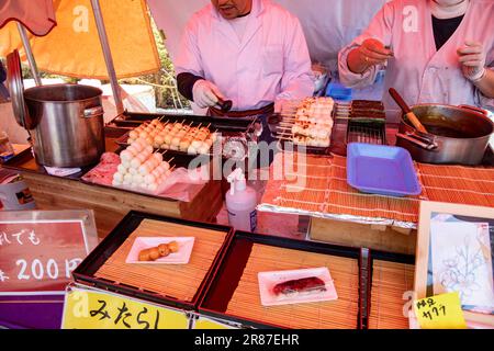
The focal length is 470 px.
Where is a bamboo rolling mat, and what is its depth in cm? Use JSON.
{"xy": [165, 273], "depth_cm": 128.4}
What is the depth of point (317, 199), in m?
1.304
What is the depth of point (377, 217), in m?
1.211
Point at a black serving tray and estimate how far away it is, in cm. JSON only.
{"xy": [238, 264], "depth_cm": 130.4}
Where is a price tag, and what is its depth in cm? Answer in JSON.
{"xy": [116, 313], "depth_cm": 120.6}
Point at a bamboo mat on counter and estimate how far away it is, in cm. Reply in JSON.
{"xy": [303, 310], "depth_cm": 116.5}
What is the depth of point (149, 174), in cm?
155.6
